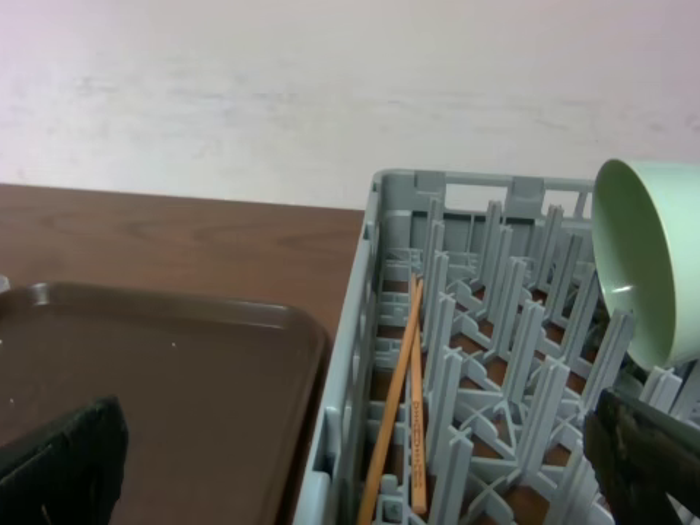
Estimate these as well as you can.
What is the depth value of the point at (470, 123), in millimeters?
Depth: 547 mm.

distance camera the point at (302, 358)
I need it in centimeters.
About 36.4 cm.

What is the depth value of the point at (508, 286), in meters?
0.349 m from the camera.

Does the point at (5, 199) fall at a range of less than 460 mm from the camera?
no

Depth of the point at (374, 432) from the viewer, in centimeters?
29.4 cm.

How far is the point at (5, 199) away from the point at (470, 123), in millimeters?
613 mm or so.

